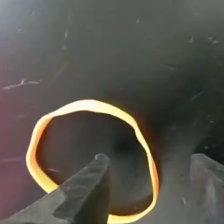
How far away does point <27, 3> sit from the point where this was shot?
11.2 cm
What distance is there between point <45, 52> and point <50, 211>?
7.3 cm
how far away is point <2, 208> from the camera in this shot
14.4 cm
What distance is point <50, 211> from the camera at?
6.2 cm
